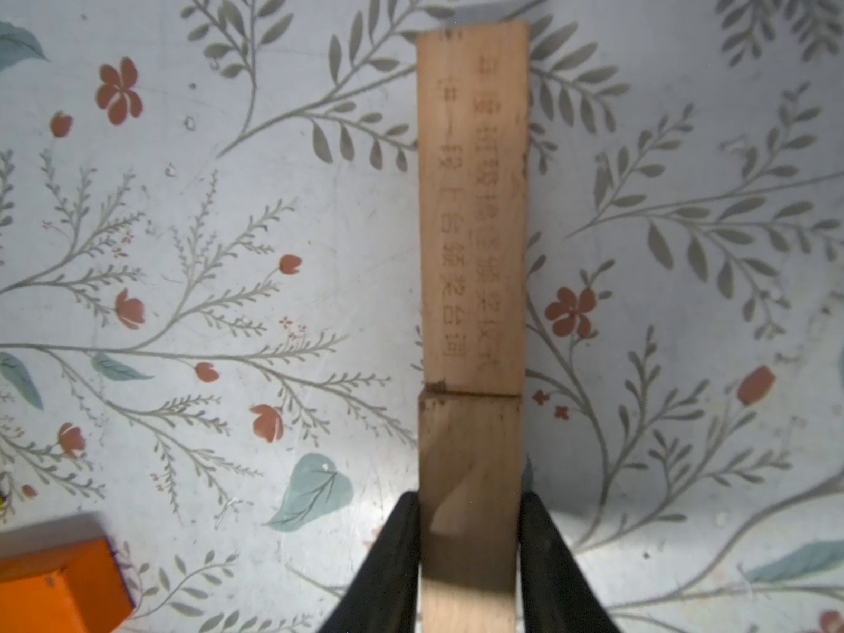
Considering only the image's vertical axis, the way the orange block at (x=58, y=590) lies from the tan plank at (x=473, y=60) is down.
To place the orange block at (x=58, y=590) at the tan plank at (x=473, y=60), the robot would have to move it horizontally to the right in the image.
Camera depth of the tan plank at (x=473, y=60) relative to the orange block at (x=58, y=590): closer.
